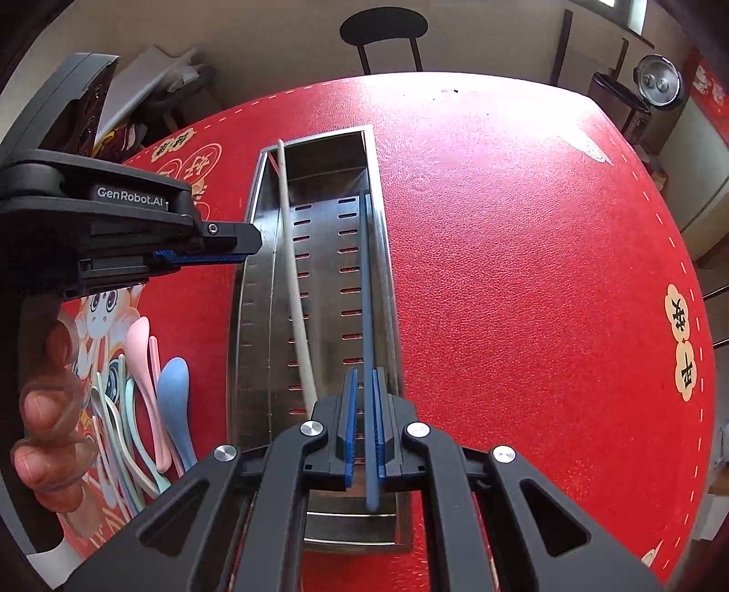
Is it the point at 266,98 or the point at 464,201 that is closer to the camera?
the point at 464,201

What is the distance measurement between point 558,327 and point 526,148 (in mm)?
188

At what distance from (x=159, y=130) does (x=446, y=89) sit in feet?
3.223

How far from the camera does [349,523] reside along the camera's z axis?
12.9cm

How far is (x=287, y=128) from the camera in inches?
10.93

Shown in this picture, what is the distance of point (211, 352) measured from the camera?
0.193 meters

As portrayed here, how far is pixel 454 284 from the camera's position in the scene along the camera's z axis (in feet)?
0.603

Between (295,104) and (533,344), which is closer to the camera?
(533,344)

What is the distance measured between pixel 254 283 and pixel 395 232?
107 millimetres

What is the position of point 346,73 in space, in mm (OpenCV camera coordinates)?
(-63, -881, 804)

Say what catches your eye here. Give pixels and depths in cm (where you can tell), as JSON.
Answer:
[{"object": "slim blue plastic chopstick", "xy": [367, 291]}, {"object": "long perforated stainless steel tray", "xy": [255, 318], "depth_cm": 17.0}]

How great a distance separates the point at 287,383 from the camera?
17.6cm

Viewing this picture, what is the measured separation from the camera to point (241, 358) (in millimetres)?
149

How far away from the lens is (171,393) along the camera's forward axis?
16.7 centimetres

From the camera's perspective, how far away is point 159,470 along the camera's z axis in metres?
0.148

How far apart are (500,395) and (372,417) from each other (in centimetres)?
10.4

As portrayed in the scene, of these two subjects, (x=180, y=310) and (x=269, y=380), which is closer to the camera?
(x=269, y=380)

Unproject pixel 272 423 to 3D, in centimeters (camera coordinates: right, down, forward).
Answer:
(-5.9, 7.9, 16.6)
